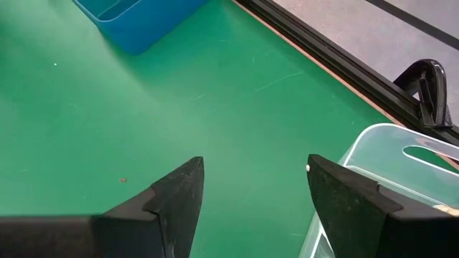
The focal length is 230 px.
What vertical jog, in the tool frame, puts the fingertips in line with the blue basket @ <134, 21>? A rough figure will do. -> Move the gripper 0.08 metres up.
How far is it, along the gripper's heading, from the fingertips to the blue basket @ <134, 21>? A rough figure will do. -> 0.22 metres more.
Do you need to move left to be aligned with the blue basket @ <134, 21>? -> yep
